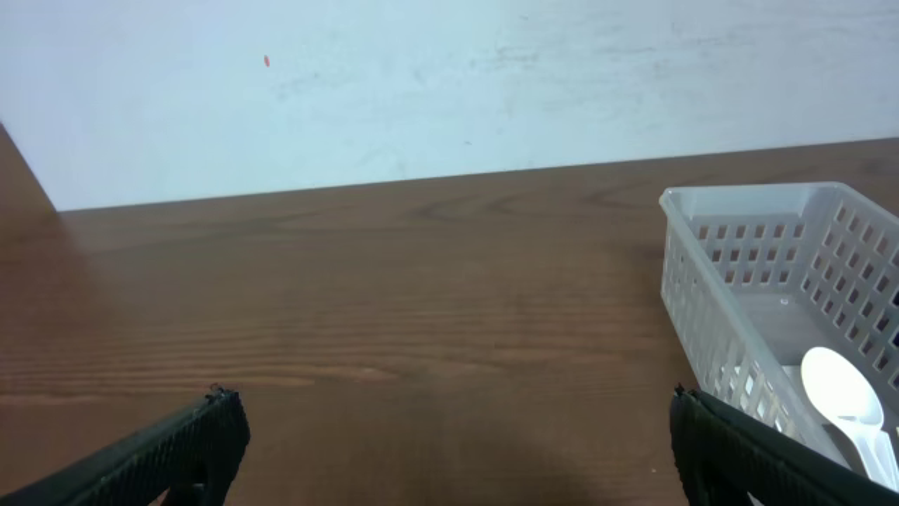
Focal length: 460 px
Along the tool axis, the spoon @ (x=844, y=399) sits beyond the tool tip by 0.133 m.
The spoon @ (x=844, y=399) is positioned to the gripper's right.
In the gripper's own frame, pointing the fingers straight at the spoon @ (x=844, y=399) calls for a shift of 0.233 m to the right and 0.124 m down.
